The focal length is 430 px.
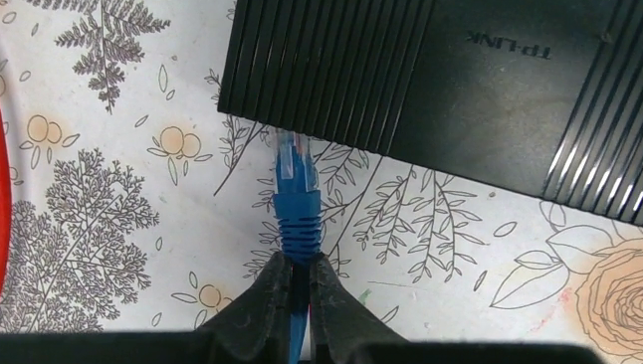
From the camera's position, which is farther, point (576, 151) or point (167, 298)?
point (167, 298)

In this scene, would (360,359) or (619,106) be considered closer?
(360,359)

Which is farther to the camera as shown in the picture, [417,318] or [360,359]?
[417,318]

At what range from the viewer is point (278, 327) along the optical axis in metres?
0.082

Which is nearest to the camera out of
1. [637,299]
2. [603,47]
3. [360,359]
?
[360,359]

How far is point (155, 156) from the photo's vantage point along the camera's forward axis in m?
0.158

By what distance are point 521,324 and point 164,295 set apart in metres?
0.132

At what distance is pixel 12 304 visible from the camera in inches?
7.27

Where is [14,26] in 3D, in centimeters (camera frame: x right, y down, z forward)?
(-11.8, -6.0, 16.2)

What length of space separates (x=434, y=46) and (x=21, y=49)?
0.508 feet

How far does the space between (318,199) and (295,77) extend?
0.034 m

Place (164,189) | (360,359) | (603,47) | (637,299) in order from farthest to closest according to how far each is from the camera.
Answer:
1. (164,189)
2. (637,299)
3. (603,47)
4. (360,359)

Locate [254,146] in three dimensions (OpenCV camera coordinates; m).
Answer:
(-0.024, -0.012, 0.150)

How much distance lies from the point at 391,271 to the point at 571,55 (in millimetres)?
82

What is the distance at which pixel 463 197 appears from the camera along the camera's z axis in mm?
138

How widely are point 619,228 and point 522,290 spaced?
3.4cm

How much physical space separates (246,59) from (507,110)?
0.224 feet

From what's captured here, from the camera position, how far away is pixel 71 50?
15.9 cm

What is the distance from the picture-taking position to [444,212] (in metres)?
0.140

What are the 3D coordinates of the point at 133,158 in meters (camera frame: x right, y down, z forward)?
(-0.071, -0.009, 0.160)

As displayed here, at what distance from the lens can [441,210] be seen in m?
0.140

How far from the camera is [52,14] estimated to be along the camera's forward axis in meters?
0.158

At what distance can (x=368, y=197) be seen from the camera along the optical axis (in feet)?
0.473
